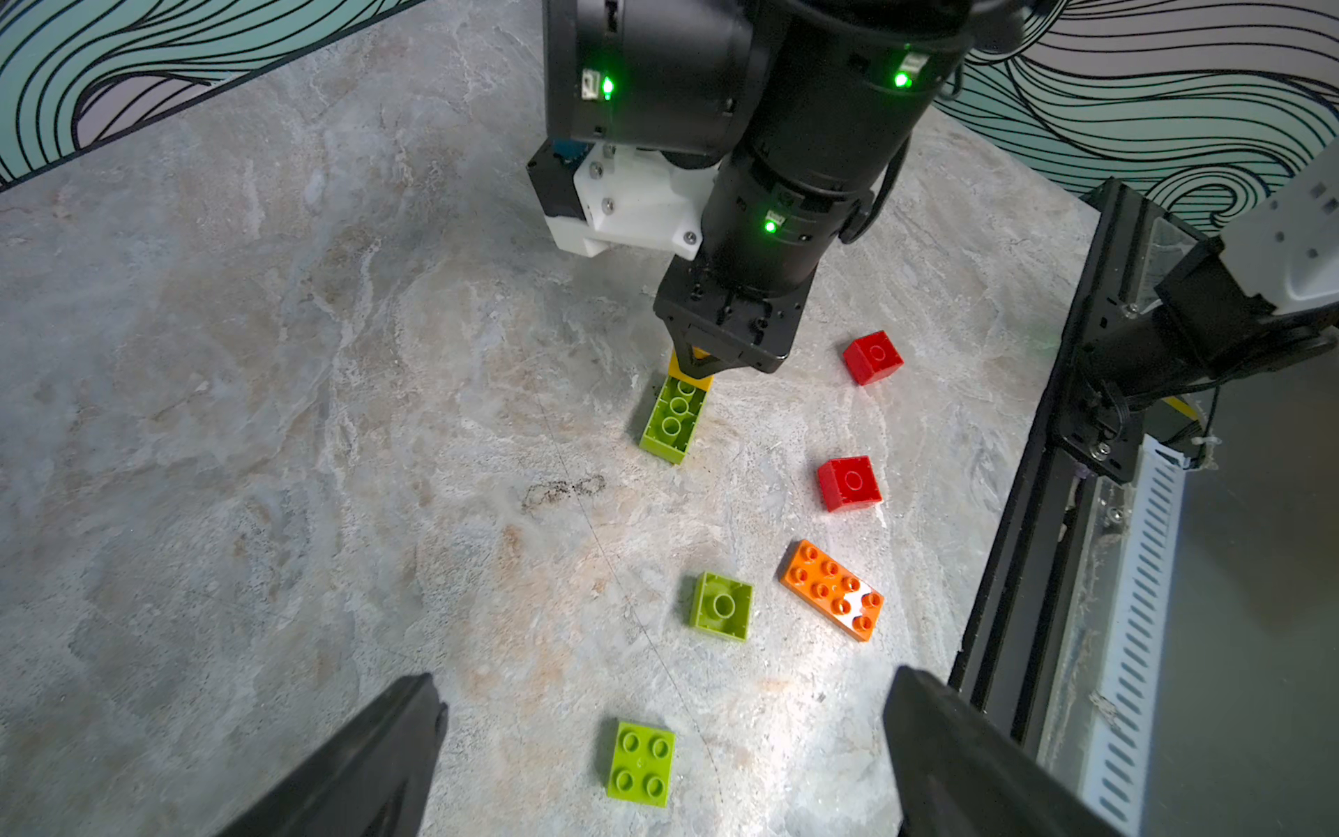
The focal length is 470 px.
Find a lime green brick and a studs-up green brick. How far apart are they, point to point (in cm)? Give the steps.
Lime green brick: at (671, 425), depth ~ 33.2 cm
Studs-up green brick: at (644, 751), depth ~ 25.9 cm
Difference across the image ~ 16.9 cm
Depth difference = 33.2 - 25.9 = 7.3 cm
Straight-line distance = sqrt(difference across the image**2 + depth difference**2) = sqrt(16.9**2 + 7.3**2) = 18.4 cm
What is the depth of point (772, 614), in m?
0.307
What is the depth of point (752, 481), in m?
0.340
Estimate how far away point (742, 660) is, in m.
0.293
